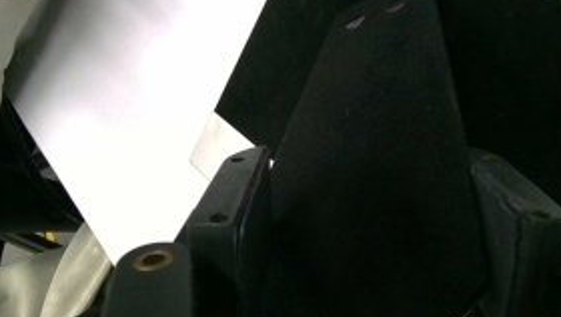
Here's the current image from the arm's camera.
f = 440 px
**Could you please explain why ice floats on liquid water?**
Ice floats because water expands as it freezes, making ice less dense than liquid water.

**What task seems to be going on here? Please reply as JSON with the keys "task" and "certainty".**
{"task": "possibly gripping or handling a flat black piece between the gripper's jaws", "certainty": "low"}

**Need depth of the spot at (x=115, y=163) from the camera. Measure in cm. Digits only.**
26.3

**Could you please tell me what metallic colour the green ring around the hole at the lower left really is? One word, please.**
Brass

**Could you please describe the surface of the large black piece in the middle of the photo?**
It looks plain and matte, with a dark, slightly fuzzy-looking surface.

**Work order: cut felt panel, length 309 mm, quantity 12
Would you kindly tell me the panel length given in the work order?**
309 mm

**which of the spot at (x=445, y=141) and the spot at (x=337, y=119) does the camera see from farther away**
spot at (x=337, y=119)

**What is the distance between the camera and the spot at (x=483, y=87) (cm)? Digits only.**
13.3

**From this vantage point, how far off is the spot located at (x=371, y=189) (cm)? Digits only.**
9.3

